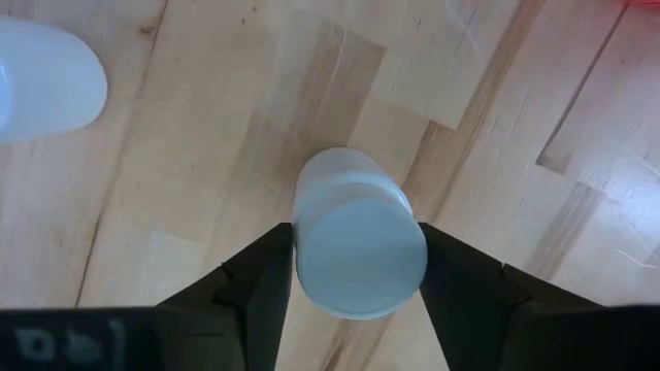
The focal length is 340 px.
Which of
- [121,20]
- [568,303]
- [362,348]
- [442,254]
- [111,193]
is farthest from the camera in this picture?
[362,348]

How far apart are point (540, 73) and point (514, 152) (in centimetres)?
3.6

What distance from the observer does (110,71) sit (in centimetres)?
13.8

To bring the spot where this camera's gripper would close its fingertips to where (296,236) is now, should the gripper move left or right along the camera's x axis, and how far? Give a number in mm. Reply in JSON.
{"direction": "left", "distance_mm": 20}

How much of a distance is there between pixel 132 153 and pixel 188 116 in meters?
0.03

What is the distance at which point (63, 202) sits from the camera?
0.504 ft

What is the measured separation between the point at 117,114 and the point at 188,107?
0.100ft

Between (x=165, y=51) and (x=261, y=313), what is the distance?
11.8 cm

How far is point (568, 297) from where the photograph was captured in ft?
0.20

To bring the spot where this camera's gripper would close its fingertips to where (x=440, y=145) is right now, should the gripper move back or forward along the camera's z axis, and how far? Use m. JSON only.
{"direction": "forward", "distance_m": 0.046}

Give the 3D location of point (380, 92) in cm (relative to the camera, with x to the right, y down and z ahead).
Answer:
(2.2, -4.0, 14.7)

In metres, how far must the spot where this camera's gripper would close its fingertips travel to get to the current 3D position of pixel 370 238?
0.02

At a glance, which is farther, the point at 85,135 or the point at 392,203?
the point at 85,135

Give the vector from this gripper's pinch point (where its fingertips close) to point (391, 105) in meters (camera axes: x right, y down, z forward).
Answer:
(0.017, -0.053, 0.039)

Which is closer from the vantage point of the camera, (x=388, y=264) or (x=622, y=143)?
(x=388, y=264)

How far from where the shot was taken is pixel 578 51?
14.5cm

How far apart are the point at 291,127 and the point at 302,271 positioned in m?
0.08

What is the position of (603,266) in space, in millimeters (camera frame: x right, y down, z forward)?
(148, 45, 179)

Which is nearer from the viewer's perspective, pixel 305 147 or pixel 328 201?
pixel 328 201

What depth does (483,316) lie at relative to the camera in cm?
6.7

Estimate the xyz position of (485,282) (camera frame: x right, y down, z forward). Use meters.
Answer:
(0.031, 0.020, 0.067)

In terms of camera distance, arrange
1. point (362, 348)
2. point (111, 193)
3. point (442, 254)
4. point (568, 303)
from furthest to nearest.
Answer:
point (362, 348) → point (111, 193) → point (442, 254) → point (568, 303)

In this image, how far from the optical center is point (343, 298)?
3.66 inches

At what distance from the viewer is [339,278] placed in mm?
92

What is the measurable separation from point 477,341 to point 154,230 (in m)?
0.15

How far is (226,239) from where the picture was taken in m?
0.16

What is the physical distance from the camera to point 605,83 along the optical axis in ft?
0.49
